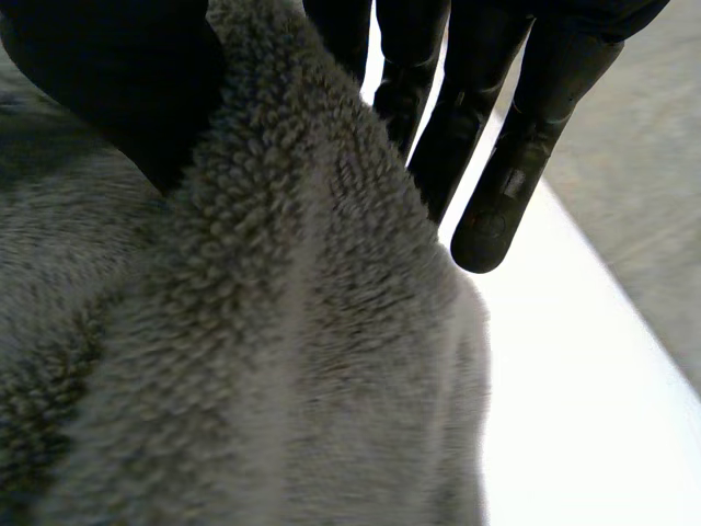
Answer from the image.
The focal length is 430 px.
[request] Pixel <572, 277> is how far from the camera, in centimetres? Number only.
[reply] 41.2
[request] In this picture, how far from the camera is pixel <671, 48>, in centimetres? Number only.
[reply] 48.8
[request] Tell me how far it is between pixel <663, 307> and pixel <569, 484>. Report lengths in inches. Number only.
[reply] 13.9
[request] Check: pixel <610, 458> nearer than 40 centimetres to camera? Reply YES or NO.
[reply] YES
